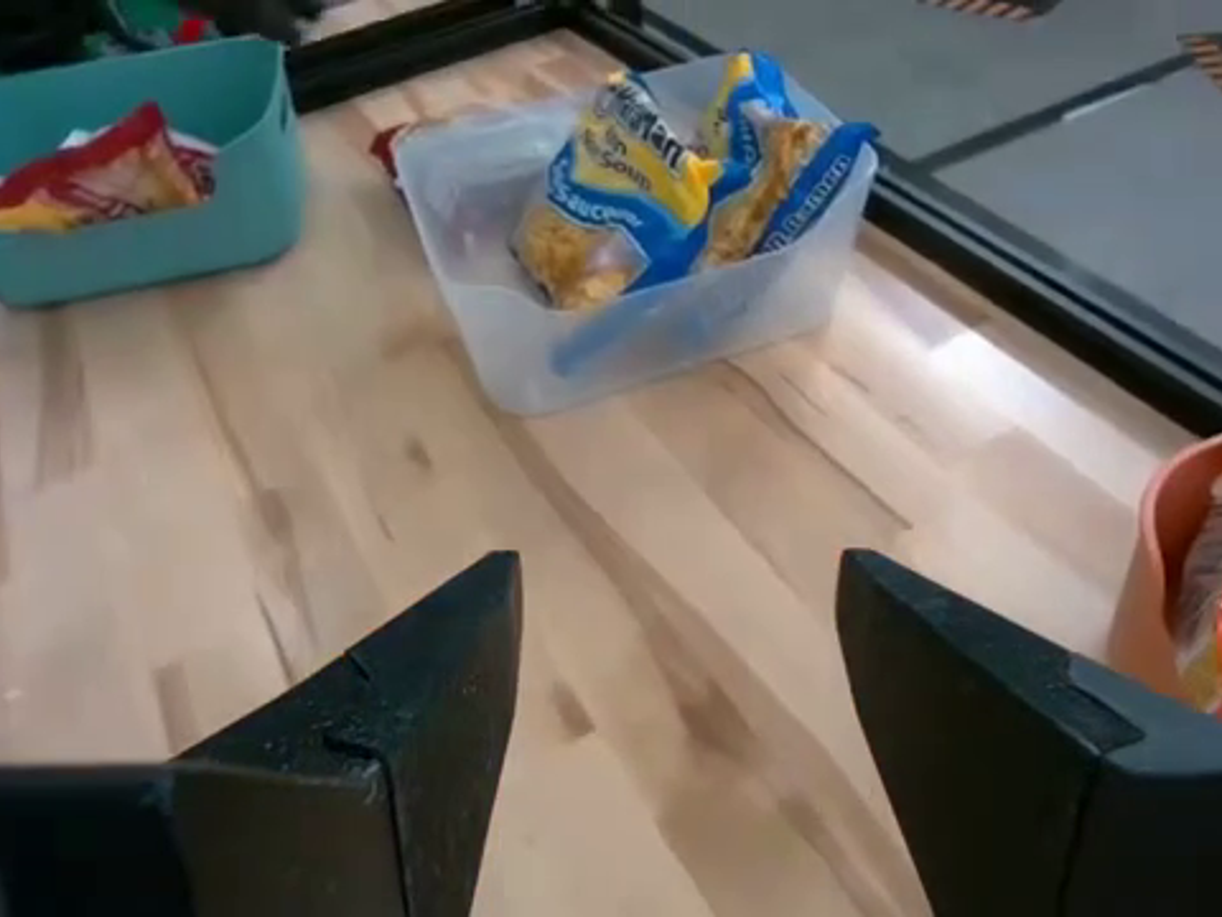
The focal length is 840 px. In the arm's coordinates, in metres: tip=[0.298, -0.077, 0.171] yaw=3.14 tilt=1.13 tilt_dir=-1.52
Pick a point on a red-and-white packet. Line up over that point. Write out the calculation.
Red-and-white packet: at (80, 174)
Where the gripper would land: below the image
Offset right in the image ≈ -0.281 m
Offset up in the image ≈ 0.310 m
Image right, in the arm's axes = (cos(yaw), sin(yaw)) = (cos(3.14), sin(3.14)) = (-1.000, 0.002)
Image up, in the arm's axes = (-sin(yaw), cos(yaw)) = (-0.002, -1.000)
Move = offset right × image right + offset up × image up = -0.281 × (-1.000, 0.002) + 0.310 × (-0.002, -1.000) = (0.280, -0.311) m
Goal = tip + move = (0.298, -0.077) + (0.280, -0.311) = (0.578, -0.388) m
Length of the move = √(0.280² + (-0.311)²) = 0.418 m
Lined up before the move (within 0.02 m)? 0.418 ≥ 0.02, so no
